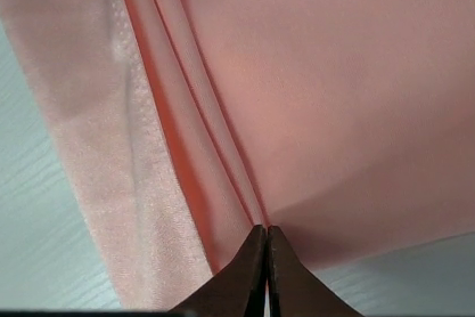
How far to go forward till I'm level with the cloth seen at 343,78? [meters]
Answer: 0.028 m
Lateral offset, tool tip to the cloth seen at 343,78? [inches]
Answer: Right: 0.9 in
